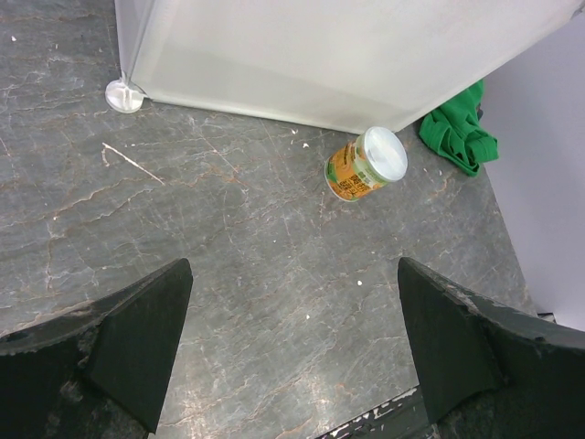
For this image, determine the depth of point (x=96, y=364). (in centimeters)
7.8

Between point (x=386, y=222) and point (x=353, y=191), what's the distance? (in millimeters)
95

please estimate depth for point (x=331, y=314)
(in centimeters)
43.6

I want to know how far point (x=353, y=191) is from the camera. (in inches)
19.1

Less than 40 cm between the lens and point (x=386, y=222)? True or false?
False

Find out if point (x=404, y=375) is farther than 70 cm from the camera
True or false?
False

